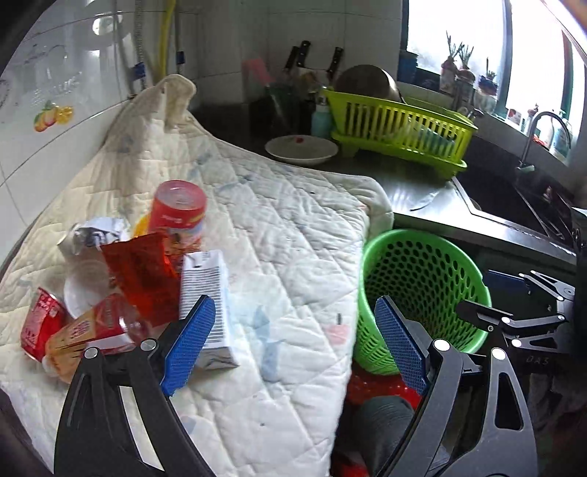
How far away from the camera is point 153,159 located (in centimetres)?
36.2

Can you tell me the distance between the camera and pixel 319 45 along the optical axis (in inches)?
23.23

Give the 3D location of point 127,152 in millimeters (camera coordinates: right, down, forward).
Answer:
(-329, -166, 330)

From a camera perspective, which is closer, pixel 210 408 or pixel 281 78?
pixel 210 408

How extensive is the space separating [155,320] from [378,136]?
0.59 meters

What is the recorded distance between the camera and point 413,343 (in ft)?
0.24

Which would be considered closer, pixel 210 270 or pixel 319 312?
pixel 210 270

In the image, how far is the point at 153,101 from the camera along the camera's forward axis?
1.037 ft

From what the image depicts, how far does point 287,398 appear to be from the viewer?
0.573 feet

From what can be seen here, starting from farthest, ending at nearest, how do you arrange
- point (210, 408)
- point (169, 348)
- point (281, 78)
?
point (281, 78)
point (210, 408)
point (169, 348)

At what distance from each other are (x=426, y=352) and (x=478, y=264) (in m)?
0.53

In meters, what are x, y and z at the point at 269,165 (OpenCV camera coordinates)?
(-0.058, -0.158, 0.479)

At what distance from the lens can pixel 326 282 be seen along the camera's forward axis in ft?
0.90

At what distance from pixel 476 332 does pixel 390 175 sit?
1.327 feet

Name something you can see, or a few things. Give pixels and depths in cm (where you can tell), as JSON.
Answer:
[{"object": "white quilt", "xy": [275, 264], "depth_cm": 29.4}, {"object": "red tube can", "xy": [180, 217], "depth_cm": 19.1}, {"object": "white plate", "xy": [301, 150], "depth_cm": 58.2}, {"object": "sink", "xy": [514, 206]}, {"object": "yellow-green dish rack", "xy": [400, 128], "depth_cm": 47.6}, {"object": "red wrapper", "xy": [143, 275], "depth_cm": 19.1}]

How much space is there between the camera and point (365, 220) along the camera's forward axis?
0.38m

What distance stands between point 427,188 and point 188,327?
1.837 ft

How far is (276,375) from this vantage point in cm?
19.1
